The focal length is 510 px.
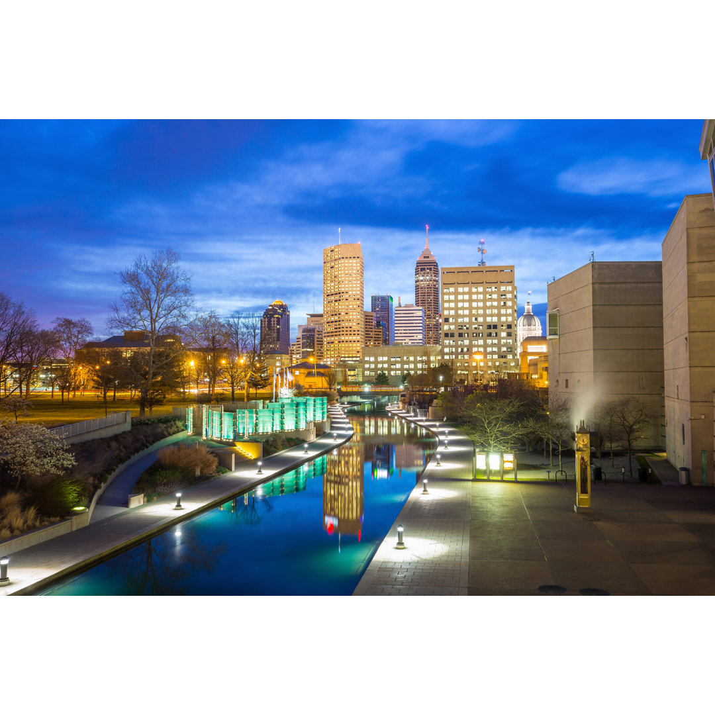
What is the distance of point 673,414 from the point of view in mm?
26938

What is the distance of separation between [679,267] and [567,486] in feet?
39.2

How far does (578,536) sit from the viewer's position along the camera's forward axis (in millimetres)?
15125

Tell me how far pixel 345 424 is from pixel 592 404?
24226 millimetres

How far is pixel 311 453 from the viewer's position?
105 ft

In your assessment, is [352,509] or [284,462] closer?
[352,509]

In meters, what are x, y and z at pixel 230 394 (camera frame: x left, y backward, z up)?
(17.50, -70.50, -5.05)

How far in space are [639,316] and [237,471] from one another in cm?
2902

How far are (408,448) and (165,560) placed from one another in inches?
989

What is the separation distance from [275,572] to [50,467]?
28.3 feet

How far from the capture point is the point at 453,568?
40.9ft

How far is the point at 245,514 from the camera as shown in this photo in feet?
64.1

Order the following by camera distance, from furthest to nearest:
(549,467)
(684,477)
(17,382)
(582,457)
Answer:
(17,382) → (549,467) → (684,477) → (582,457)

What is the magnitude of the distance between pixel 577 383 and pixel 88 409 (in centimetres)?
3940

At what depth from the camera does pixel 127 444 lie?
27219 mm

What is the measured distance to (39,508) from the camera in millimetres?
15859

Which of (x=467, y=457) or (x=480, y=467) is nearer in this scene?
(x=480, y=467)

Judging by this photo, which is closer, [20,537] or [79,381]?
[20,537]

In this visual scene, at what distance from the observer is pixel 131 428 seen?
30531 millimetres

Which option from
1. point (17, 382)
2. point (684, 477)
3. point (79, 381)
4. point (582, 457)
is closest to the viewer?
point (582, 457)

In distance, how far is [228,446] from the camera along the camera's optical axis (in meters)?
32.0

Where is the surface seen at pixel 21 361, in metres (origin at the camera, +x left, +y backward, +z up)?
(27.39, -41.84, -0.35)

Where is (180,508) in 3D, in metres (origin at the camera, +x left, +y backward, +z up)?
(6.37, -18.47, -5.42)
